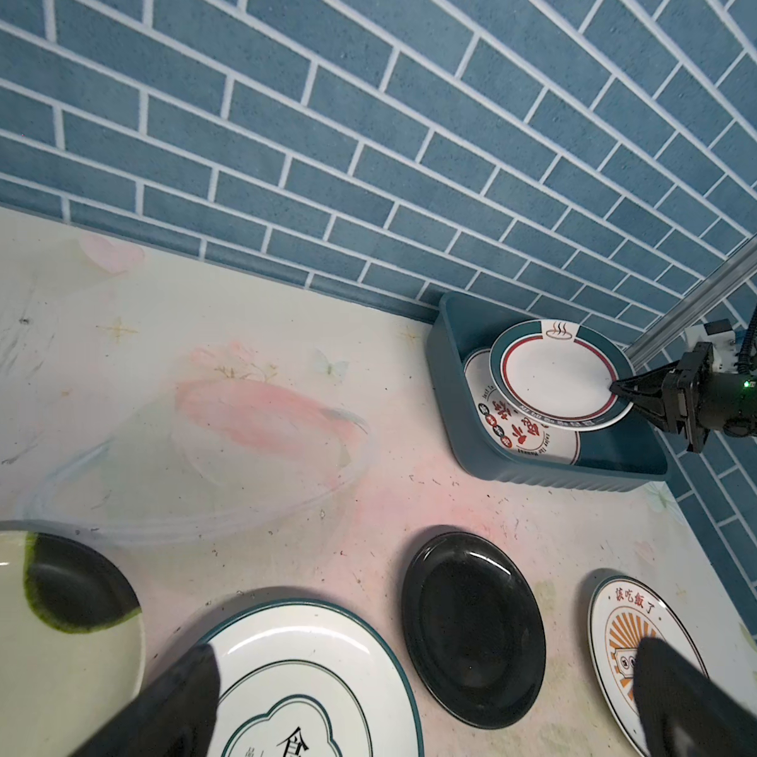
Input: what's the side-to-side gap from the fingers to the black plate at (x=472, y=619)
(Unit: cm)
Output: 4.7 cm right
Input: Question for the scene: gripper goes 30 cm ahead in its facing direction — is the black plate still beyond it? Yes or no?
Output: no
